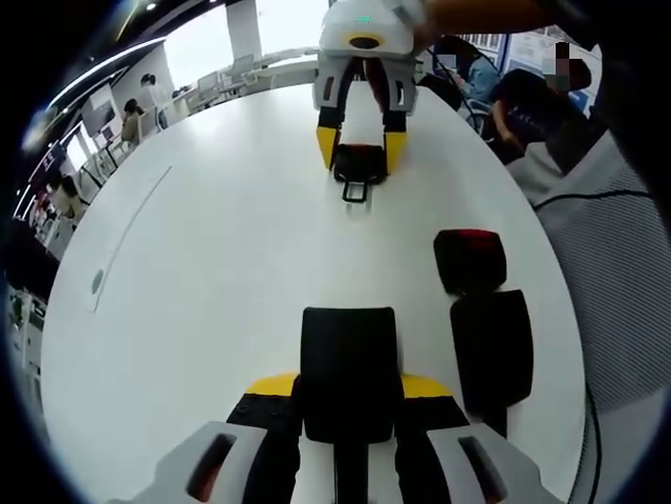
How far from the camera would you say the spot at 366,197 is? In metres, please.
Approximately 0.199 m
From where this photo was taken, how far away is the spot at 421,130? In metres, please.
Approximately 0.283 m
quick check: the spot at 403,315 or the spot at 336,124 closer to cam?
The spot at 403,315
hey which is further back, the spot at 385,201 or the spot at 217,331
The spot at 385,201
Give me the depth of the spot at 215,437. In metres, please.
Approximately 0.045 m
